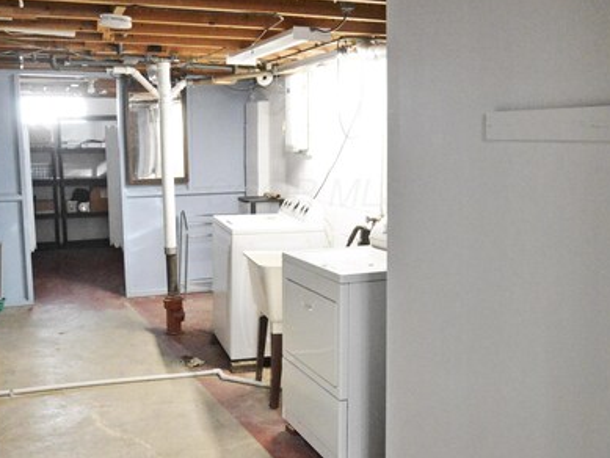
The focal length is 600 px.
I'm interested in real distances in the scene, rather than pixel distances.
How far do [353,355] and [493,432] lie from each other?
1078 mm

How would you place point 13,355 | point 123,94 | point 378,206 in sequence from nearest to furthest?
point 378,206 < point 13,355 < point 123,94

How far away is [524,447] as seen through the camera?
151 centimetres

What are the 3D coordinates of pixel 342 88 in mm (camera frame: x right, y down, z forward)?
(266, -997, 4220)

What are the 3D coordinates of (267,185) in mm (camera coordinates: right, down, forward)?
(-370, -428, 5907)

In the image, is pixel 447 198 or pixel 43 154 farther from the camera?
pixel 43 154

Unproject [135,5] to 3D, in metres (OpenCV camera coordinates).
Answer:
(-0.87, -1.15, 3.04)

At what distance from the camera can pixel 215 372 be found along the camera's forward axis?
13.3ft

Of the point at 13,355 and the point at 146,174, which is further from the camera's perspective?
the point at 146,174

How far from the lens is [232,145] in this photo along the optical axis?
6294mm

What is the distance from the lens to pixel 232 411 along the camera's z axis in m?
3.53

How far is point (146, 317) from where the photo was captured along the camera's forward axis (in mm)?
5349

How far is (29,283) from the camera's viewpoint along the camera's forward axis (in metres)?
5.76

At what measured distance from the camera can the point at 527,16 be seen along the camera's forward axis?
1.40 metres

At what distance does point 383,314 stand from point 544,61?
5.07 feet

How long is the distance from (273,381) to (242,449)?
1.77ft

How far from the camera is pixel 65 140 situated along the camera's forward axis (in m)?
8.79

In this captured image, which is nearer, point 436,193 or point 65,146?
point 436,193

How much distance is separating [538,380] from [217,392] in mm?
2663

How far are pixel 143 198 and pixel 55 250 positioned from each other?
334 cm

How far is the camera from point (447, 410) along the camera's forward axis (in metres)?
1.81

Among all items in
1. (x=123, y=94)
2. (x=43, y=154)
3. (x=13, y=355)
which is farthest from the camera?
(x=43, y=154)

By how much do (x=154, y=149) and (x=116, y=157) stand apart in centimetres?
193
